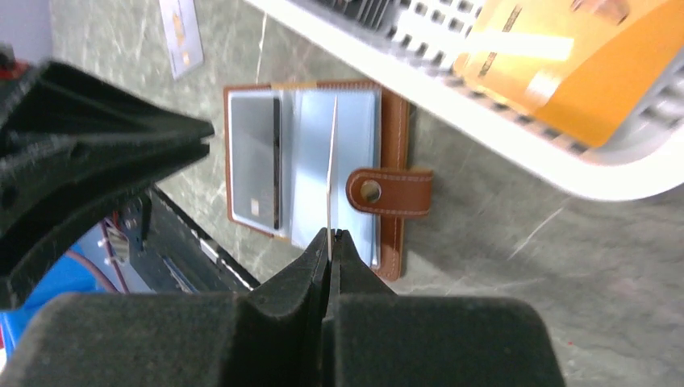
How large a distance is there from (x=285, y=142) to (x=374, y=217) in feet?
0.257

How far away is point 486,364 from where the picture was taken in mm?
29

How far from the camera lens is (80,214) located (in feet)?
0.500

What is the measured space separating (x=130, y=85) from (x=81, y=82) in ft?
0.769

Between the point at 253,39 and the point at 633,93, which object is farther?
the point at 253,39

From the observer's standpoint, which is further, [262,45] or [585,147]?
[262,45]

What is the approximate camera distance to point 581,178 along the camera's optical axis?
0.096 metres

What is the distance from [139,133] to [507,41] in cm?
16.9

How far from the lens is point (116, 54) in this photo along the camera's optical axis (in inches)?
15.17

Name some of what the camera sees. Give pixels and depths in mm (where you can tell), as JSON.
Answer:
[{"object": "thin pale card", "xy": [331, 161]}, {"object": "open card holder", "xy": [394, 133], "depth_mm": 171}, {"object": "orange-gold card", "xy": [589, 72], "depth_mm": 111}]

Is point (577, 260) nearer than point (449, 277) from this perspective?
Yes

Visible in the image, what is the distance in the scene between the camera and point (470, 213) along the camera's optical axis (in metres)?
0.160

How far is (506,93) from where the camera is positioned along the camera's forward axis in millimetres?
127

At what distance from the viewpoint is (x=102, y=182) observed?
0.541 ft

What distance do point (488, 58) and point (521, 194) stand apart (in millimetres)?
57

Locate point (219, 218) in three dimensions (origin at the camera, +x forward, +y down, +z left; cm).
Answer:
(30.0, 2.3, 11.0)

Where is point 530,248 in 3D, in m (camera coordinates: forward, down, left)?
(0.146, 0.024, -0.076)

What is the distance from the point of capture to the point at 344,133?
0.179m
